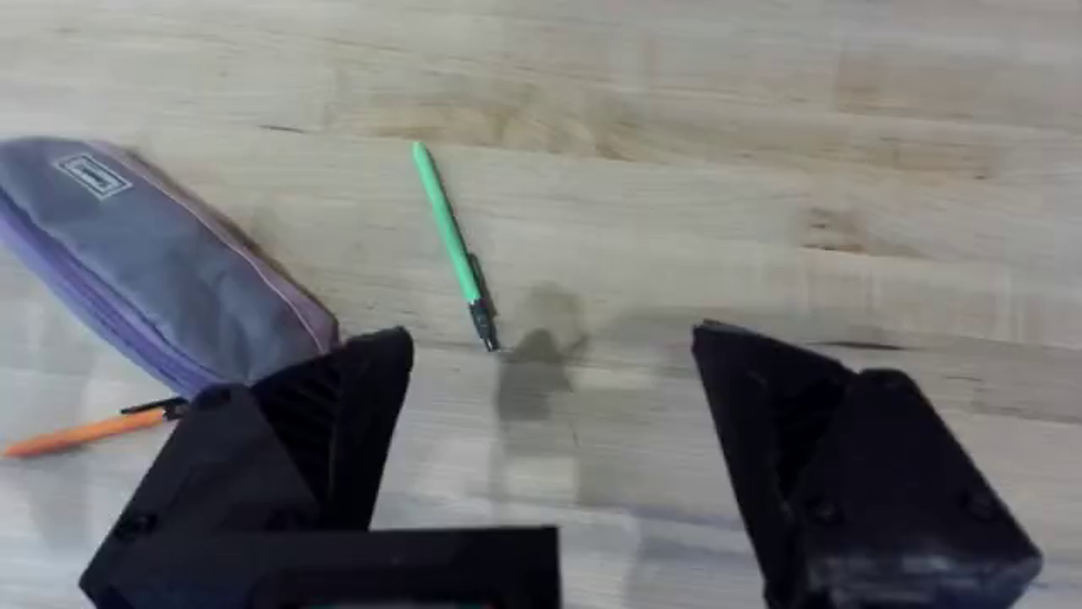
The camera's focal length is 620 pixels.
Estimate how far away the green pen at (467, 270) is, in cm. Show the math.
Real size ≈ 14.5 cm
Edge pixels: (419, 143), (497, 348)
Size in pixels = √((497 − 419)² + (348 − 143)²) = 219 px
Depth = focal length × real size / size in pixels = 620 × 14.5 / 219 = 41.1 cm
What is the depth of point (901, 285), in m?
0.387
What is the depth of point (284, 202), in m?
0.416
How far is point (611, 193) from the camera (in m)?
0.404
